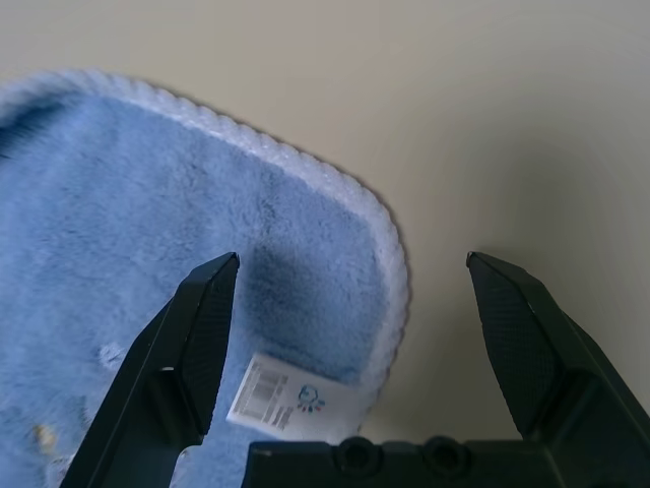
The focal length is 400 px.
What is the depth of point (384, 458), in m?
0.060
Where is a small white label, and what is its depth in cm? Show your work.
Position in the image: (295, 398)
Opposite edges: (239, 386), (358, 427)
Size in the image = sqrt((358 - 239)^2 + (427 - 386)^2) = 126 px
True size ≈ 4.5 cm
Depth = focal length * true size / size in the image = 400 * 4.5 / 126 = 14.3 cm
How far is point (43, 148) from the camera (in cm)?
14.8
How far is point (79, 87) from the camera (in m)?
0.146
